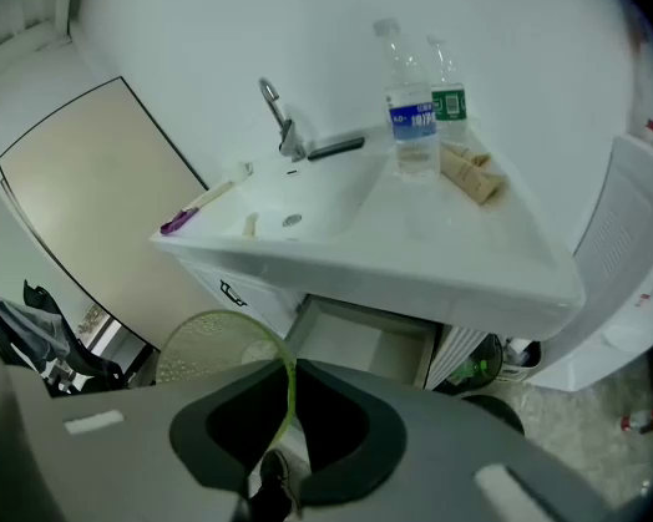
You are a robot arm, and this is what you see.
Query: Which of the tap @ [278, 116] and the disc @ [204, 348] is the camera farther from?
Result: the tap
